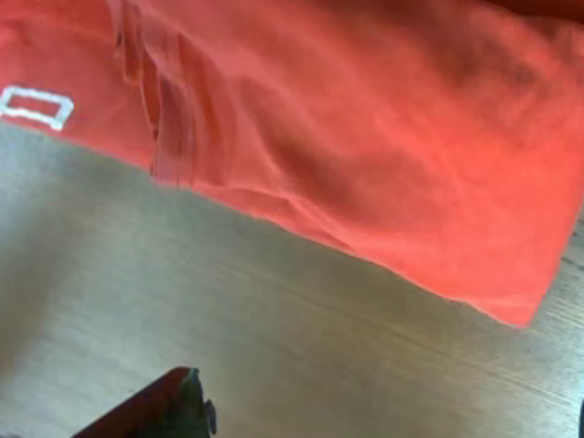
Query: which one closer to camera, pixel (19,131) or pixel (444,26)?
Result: Pixel (444,26)
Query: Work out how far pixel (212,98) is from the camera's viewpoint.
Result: 255 mm
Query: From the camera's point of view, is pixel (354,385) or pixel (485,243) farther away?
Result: Pixel (354,385)
